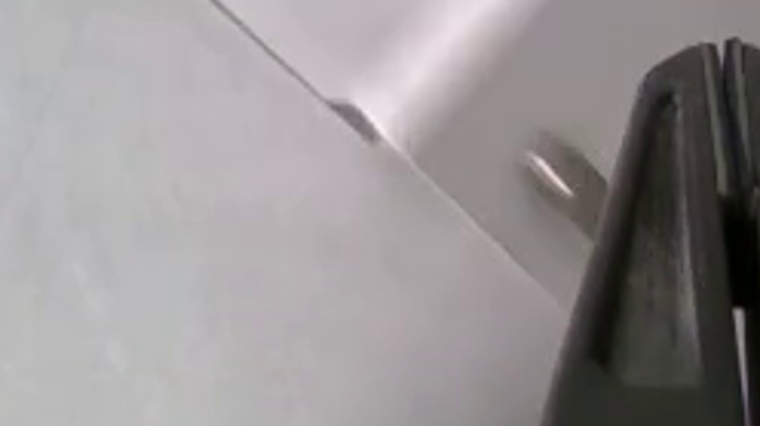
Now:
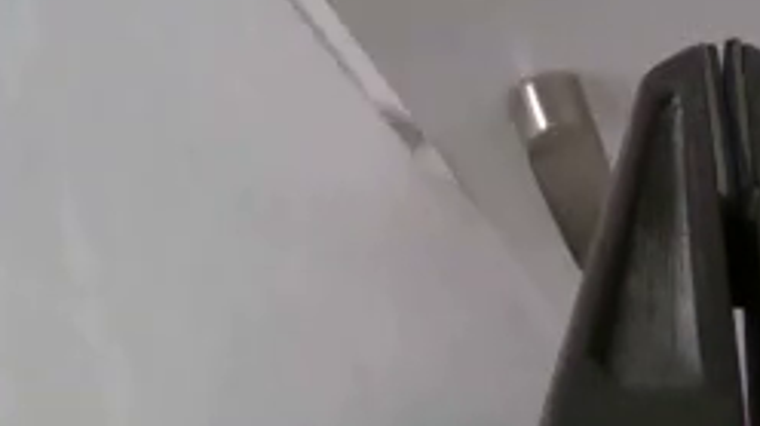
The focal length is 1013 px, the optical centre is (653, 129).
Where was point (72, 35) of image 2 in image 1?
[47, 105]
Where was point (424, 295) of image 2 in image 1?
[405, 268]
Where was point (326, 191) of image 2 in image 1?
[301, 195]
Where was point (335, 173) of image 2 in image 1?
[306, 178]
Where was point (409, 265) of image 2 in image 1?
[386, 244]
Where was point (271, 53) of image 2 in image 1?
[229, 85]
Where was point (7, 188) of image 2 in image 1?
[15, 252]
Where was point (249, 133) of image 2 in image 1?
[223, 159]
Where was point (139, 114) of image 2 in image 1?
[121, 163]
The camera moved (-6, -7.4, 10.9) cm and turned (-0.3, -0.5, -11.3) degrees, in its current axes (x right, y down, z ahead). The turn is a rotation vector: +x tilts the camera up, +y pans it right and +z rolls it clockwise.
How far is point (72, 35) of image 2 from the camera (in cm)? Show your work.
Match in image 1: (47, 105)
Lens distortion: small
With the camera's turn undone = (47, 105) rotated by (0.3, 0.5, 11.3) degrees = (75, -17)
Parallax in y = -17 - 35 = -52 px
Pixels from centre = -17 - 129 = -146 px
Depth = (focal length * move down - pixels from centre * move ahead) / parallax = (1013 * (-7.4) - (-146) * 10.9) / (-52) = (-7496.2 - (-1591.4)) / (-52) = -5904.8 / (-52) = 113.6 cm
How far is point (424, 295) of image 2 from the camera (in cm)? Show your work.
Match in image 1: (405, 268)
Lens distortion: small
With the camera's turn undone = (405, 268) rotated by (0.3, 0.5, 11.3) degrees = (393, 212)
Parallax in y = 212 - 295 = -83 px
Pixels from centre = 212 - 129 = 83 px
Depth = (focal length * move down - pixels from centre * move ahead) / parallax = (1013 * (-7.4) - 83 * 10.9) / (-83) = (-7496.2 - 904.7) / (-83) = -8400.9 / (-83) = 101.2 cm
